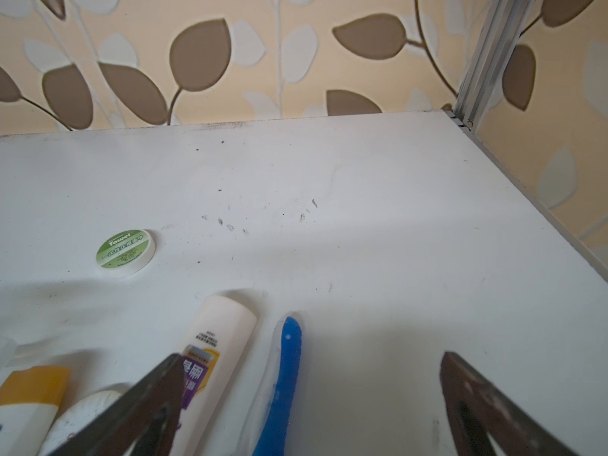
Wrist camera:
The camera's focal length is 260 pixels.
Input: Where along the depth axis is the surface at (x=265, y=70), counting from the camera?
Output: Around 40.8 centimetres.
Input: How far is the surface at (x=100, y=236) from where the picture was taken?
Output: Approximately 26.0 centimetres.
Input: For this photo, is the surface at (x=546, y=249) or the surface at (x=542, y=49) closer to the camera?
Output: The surface at (x=546, y=249), it seems.
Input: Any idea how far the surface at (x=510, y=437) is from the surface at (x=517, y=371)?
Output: The distance is about 13.5 centimetres.
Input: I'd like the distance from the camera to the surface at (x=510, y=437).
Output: It's roughly 6.4 centimetres from the lens.
